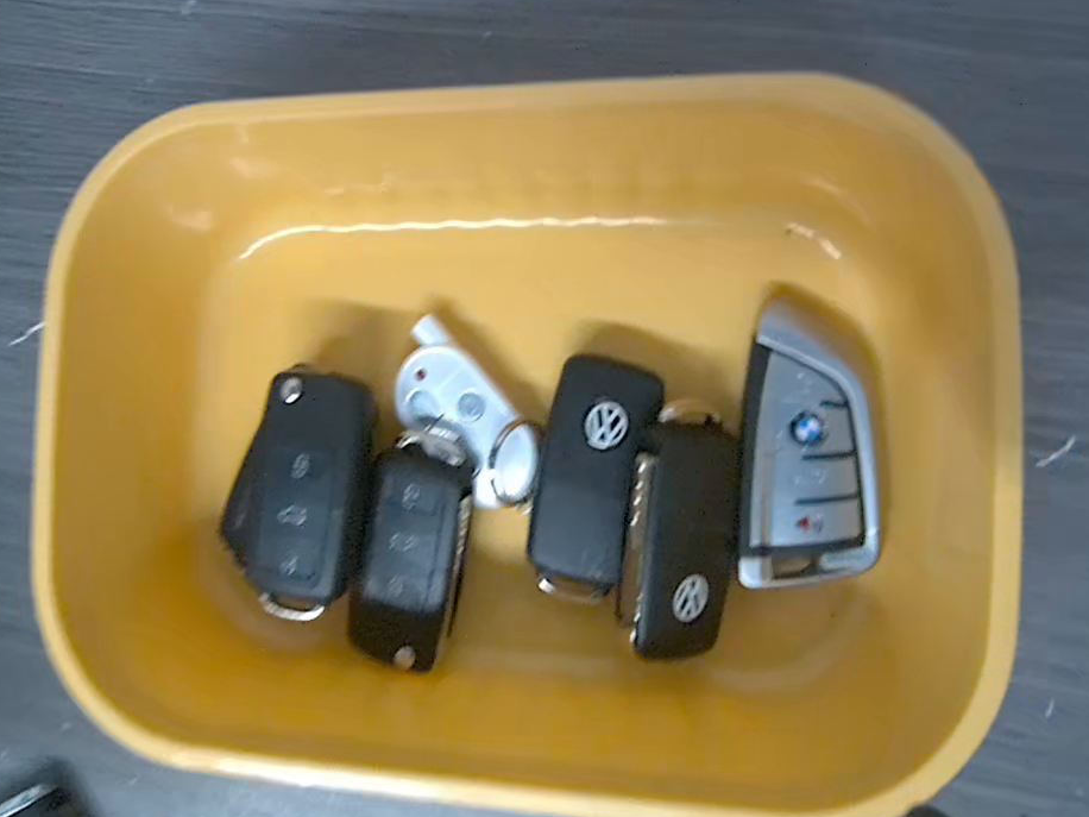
Suppose the black car key at (x=422, y=498) gets towed away from the key fob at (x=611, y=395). Which side of the black car key at (x=422, y=498) is at the back, left or right?
Right.
If the key fob were pulled directly toward the black car key at (x=422, y=498), would it move to the right or left in the image?
Left.
